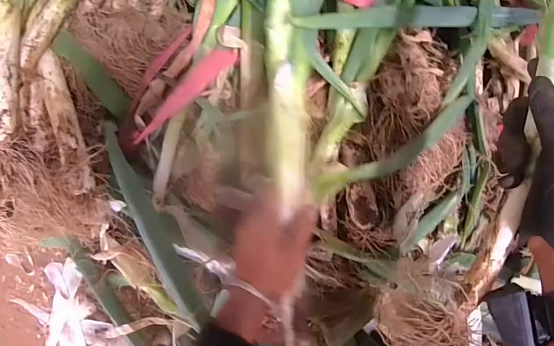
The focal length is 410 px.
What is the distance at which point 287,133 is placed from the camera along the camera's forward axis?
0.42m

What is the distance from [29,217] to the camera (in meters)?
0.38

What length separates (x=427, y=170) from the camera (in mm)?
506

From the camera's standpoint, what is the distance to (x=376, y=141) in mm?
489

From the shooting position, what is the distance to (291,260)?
382 mm

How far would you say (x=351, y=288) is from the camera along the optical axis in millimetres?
536

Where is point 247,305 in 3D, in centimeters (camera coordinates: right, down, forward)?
(-2.6, 11.7, 35.0)

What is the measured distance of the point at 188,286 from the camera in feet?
1.50

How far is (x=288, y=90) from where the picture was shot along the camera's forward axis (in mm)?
415

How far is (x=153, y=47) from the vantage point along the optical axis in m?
0.52

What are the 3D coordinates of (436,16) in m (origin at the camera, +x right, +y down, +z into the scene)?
(0.201, -0.208, 0.475)

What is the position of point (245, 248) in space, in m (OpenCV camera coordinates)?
(-0.031, 0.072, 0.388)
